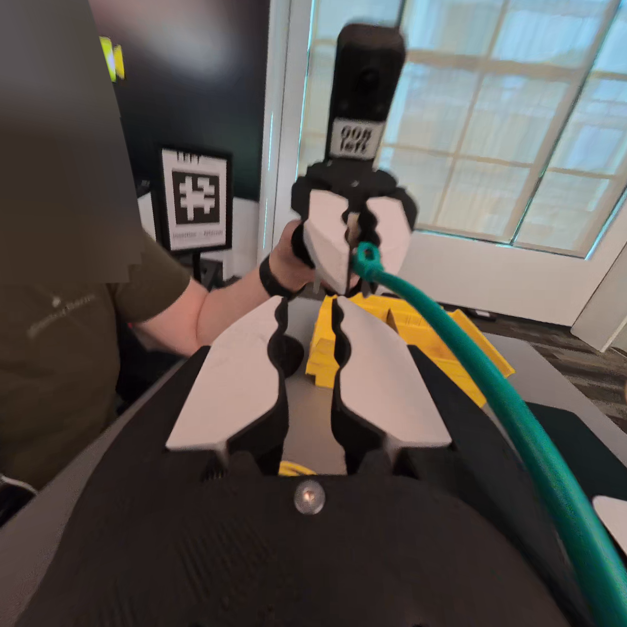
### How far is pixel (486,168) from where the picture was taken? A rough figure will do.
244 cm

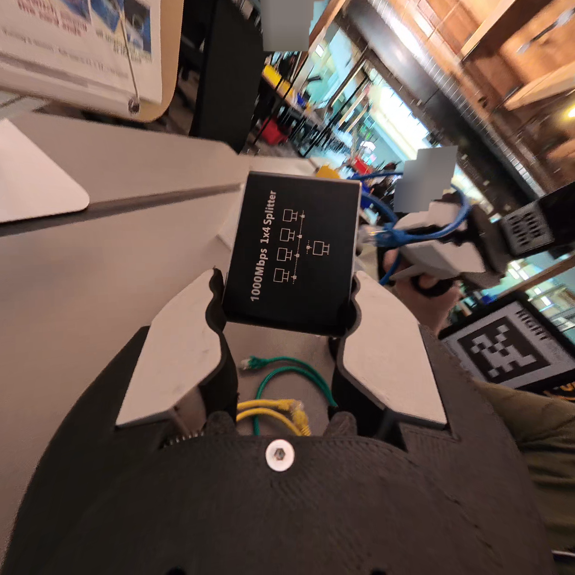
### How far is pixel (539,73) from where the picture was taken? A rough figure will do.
355 cm

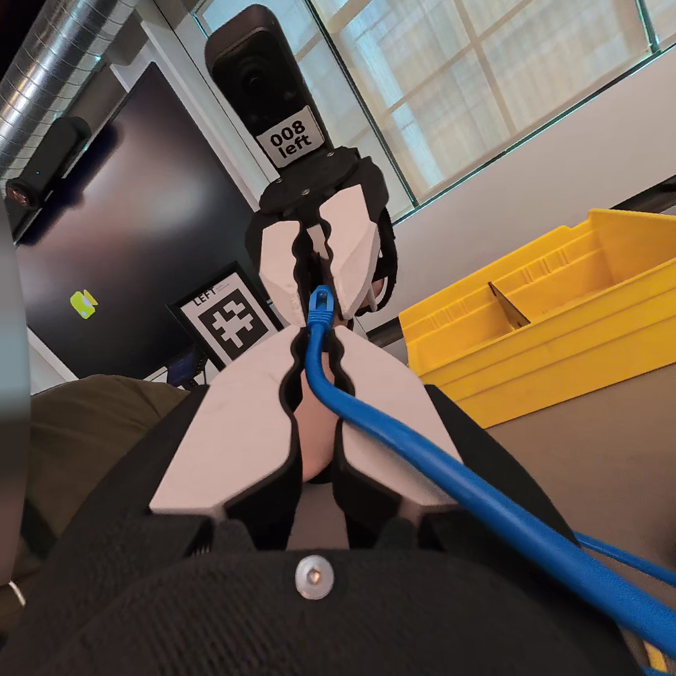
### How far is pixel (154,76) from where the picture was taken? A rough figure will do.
124 cm

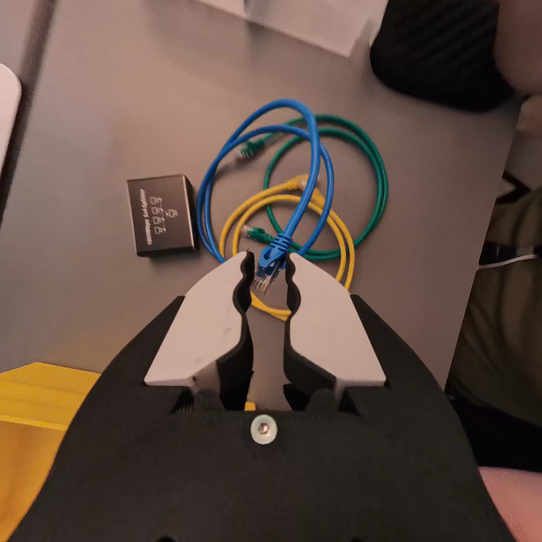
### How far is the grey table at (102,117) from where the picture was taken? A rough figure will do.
27 cm

